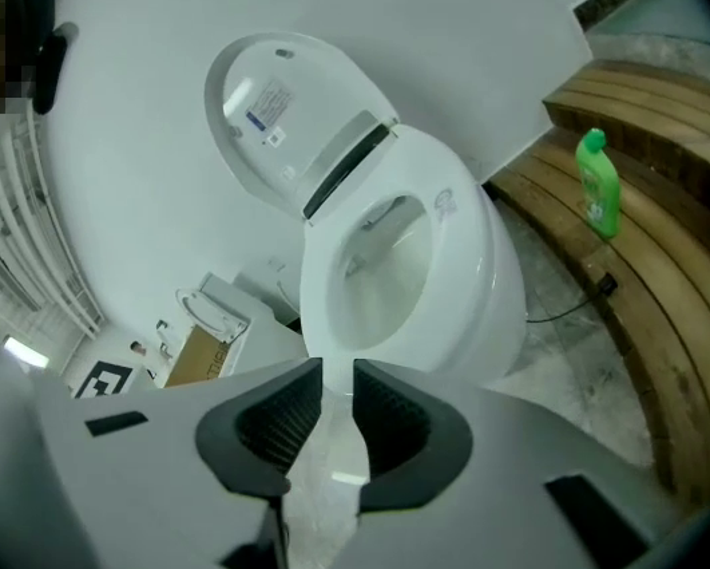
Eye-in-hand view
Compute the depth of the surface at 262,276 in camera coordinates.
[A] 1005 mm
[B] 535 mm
A
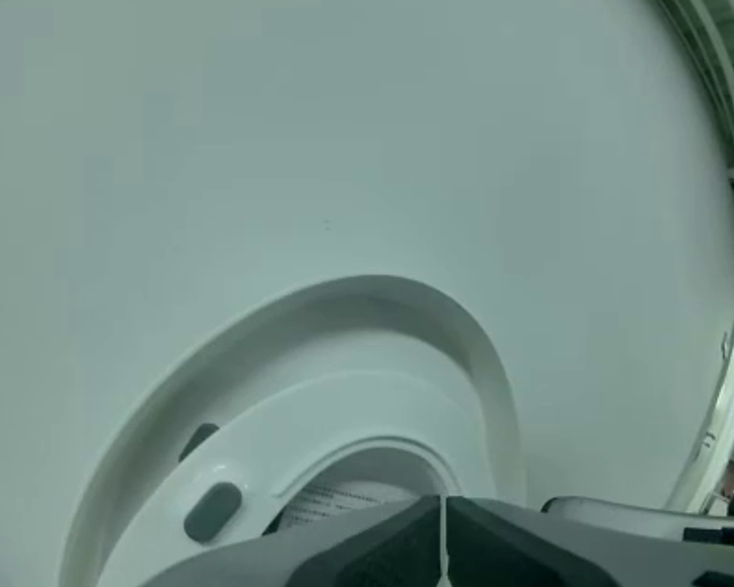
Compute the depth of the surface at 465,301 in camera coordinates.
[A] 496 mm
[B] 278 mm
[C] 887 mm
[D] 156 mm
B
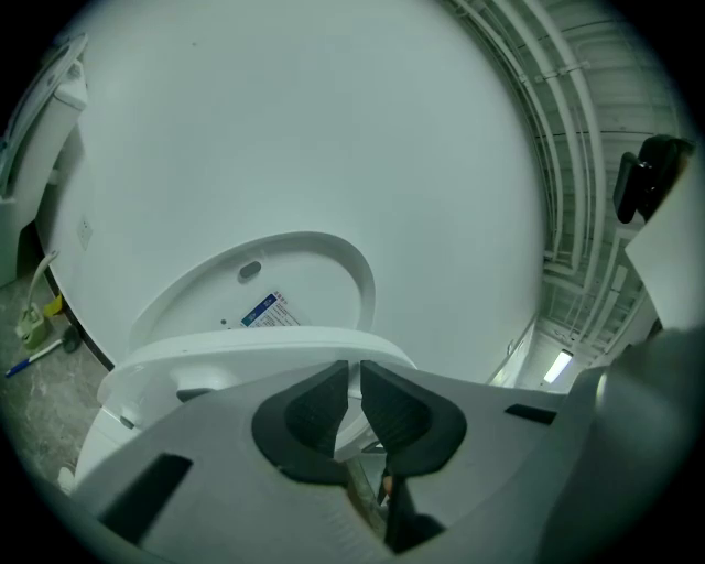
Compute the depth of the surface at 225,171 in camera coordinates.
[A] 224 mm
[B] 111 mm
A
